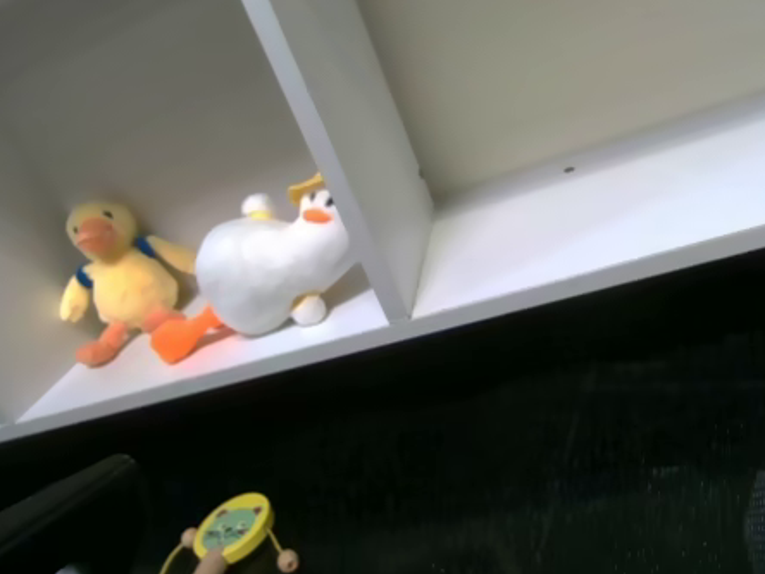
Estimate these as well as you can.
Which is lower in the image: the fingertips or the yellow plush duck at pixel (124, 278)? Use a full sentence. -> In the image, the fingertips appear lower than the yellow plush duck at pixel (124, 278).
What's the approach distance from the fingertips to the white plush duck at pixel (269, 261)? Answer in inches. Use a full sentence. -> Along the gripper's pointing direction, the white plush duck at pixel (269, 261) lies ahead of the fingertips by 9.3 inches.
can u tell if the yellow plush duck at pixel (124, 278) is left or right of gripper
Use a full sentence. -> The yellow plush duck at pixel (124, 278) lies to the gripper's left.
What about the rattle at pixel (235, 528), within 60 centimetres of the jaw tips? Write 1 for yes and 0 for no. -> 1
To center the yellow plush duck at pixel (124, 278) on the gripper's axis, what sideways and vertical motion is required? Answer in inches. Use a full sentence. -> It's 9.3 inches left and 4.9 inches down in the gripper's frame.
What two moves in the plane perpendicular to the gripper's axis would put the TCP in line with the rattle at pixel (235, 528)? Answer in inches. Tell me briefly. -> Move the gripper 4.4 inches left and 8.3 inches down.
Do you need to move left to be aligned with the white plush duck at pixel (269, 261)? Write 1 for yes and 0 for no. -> 1
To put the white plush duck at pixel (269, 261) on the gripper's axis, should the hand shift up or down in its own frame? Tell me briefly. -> Move down.
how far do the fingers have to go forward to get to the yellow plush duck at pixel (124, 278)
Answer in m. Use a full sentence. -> Measured along the approach axis, the fingertips are short of the yellow plush duck at pixel (124, 278) by 0.323 metres.
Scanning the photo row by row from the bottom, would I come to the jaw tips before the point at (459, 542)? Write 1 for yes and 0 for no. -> 0.
